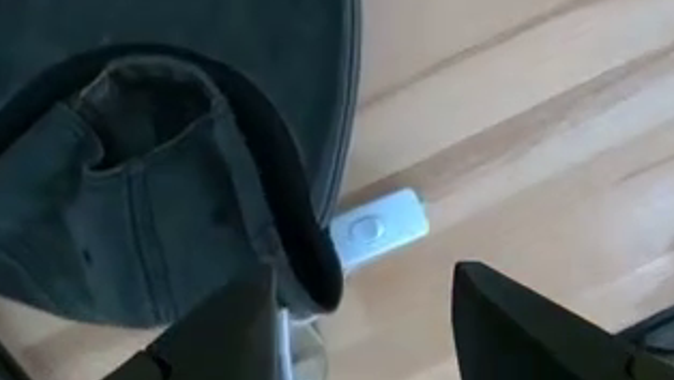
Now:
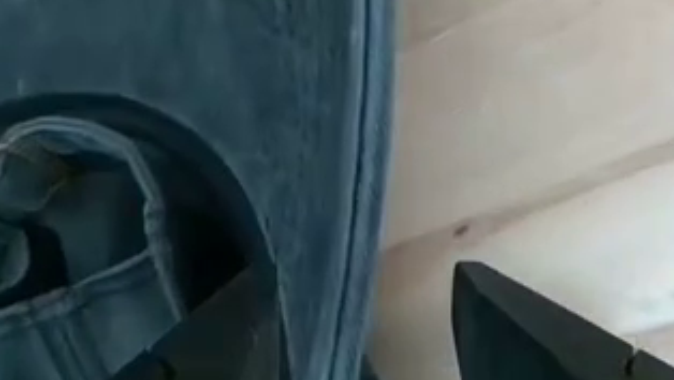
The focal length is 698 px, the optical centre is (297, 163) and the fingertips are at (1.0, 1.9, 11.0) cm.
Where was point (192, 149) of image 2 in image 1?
[214, 68]
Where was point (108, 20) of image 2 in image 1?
[167, 1]
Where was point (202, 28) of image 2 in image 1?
[230, 6]
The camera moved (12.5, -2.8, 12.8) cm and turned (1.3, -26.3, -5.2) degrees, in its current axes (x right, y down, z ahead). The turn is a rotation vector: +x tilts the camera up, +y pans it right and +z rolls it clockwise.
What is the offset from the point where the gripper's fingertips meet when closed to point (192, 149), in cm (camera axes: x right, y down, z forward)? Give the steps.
Match in image 1: (214, 68)
Lens distortion: small
Without the rotation = (214, 68) rotated by (-1.3, 26.3, 5.2) degrees = (553, 87)
Parallax in x = 553 - 192 = 361 px
Pixels from centre = 553 - 297 = 256 px
Depth = (focal length · move right - pixels from centre · move ahead) / parallax = (698 · 12.5 - 256 · 12.8) / 361 = (8725 - 3276.8) / 361 = 5448.2 / 361 = 15.1 cm
Right of the camera = (x - centre x) · depth / focal length = (192 - 297) · 15.1 / 698 = -2.3 cm
Down from the camera = (y - centre y) · depth / focal length = (149 - 163) · 15.1 / 698 = -0.3 cm
Offset = (right, down, depth) - fingertips = (-2.3, -0.3, 15.1) - (1.0, 1.9, 11.0) = (-3.3, -2.2, 4.1) cm
Between the fingers? no
